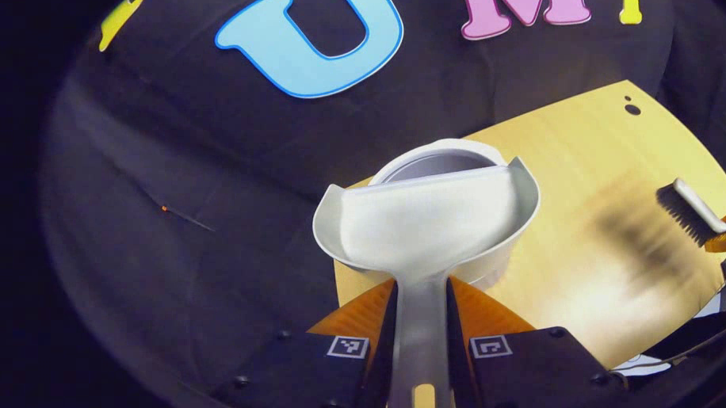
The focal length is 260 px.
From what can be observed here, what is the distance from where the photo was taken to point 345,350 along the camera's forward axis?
0.234ft

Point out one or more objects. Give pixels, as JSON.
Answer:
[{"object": "broom", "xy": [690, 211]}, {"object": "white garbage bin", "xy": [440, 156]}, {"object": "white dustpan", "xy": [427, 223]}]

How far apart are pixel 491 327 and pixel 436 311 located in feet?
0.099

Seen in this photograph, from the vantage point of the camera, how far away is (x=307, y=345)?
74 millimetres

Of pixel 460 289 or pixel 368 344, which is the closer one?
pixel 368 344

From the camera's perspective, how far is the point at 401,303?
11.4 cm

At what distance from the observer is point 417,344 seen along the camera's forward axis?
9.6 cm

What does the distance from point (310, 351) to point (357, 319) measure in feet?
0.111

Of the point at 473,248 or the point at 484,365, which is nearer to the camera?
the point at 484,365

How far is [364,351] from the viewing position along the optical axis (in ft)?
0.232

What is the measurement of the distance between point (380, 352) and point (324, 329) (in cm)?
2.6

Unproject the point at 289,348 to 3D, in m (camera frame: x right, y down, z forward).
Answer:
(-0.028, 0.055, 0.071)

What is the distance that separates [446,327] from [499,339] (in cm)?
3.3

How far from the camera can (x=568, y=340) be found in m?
0.052

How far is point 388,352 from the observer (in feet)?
0.291

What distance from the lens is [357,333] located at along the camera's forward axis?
90mm

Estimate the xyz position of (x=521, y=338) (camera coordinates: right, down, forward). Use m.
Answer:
(0.050, 0.054, 0.062)
